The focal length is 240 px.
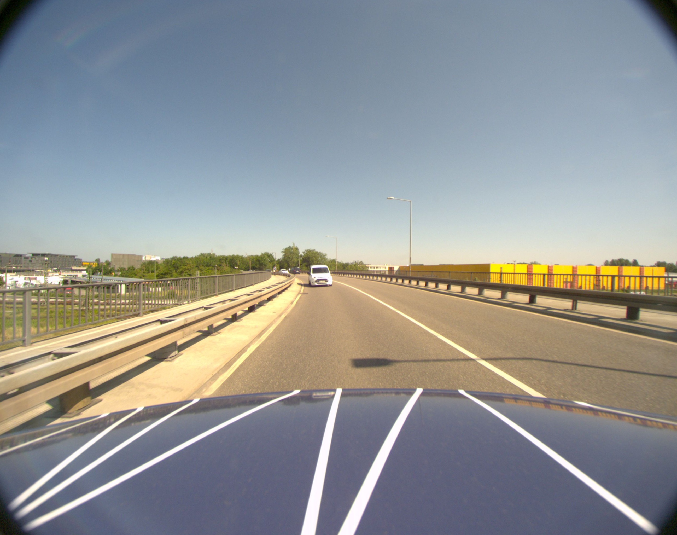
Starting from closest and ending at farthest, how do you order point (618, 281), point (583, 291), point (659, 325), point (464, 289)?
point (659, 325), point (618, 281), point (583, 291), point (464, 289)

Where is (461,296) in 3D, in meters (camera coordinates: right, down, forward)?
(6.25, 1.33, 12.25)

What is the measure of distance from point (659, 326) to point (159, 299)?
1361cm

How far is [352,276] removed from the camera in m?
36.9

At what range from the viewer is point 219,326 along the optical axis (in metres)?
4.78

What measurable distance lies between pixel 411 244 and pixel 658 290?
18.6 meters

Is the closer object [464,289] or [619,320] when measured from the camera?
[619,320]

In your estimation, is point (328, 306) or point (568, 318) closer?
point (568, 318)

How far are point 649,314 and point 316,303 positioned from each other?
9933 mm

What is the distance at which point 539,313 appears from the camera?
7686mm

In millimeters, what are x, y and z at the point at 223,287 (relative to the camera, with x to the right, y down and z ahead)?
(-5852, 884, 11938)

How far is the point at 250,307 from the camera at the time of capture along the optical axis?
659 cm

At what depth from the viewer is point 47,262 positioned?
58.0 m

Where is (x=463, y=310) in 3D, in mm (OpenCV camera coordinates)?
(4684, 1513, 9021)

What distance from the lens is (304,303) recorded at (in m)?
11.0

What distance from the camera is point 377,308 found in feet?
31.3

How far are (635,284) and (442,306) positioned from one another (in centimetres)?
578

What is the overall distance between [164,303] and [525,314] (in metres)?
11.6

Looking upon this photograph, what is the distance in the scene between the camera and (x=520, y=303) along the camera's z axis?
31.7 ft

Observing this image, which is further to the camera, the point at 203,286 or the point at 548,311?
the point at 203,286

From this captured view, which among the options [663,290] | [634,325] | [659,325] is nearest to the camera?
[634,325]

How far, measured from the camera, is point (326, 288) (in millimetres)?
18224

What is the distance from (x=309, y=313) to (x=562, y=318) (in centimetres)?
788
